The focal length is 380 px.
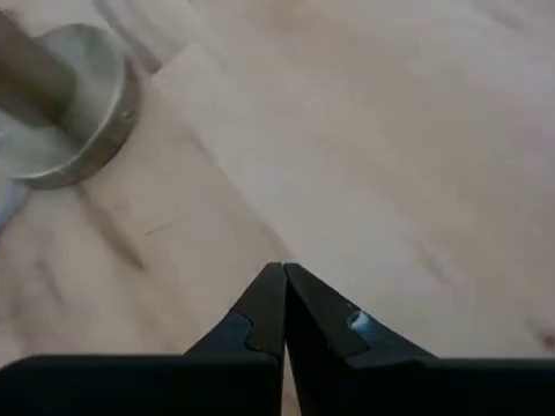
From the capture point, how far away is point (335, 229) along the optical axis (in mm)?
153

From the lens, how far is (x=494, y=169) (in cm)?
14.7

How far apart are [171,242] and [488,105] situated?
0.144 m

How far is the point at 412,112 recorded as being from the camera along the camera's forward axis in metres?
0.161

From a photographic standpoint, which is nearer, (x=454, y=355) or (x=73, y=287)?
(x=454, y=355)

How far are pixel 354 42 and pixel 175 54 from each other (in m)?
0.096

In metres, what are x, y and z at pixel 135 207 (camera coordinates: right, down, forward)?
(-0.070, 0.000, 0.179)

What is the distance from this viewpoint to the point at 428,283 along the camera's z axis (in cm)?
14.0

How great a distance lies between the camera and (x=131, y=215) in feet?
0.585

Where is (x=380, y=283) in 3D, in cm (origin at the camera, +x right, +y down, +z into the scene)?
(3.8, 2.8, 14.3)

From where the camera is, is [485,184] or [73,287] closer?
[485,184]

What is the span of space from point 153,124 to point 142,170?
0.086ft

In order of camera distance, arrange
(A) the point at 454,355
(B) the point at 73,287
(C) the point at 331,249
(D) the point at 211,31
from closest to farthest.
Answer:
(A) the point at 454,355 < (C) the point at 331,249 < (B) the point at 73,287 < (D) the point at 211,31

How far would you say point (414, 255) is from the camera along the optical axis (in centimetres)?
14.4

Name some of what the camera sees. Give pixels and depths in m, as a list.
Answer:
- socket (50, 104): 0.182 m

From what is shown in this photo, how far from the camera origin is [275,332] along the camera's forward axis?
0.065m

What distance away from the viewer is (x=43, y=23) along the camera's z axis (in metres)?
0.240

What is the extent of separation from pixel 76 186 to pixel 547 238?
0.209m
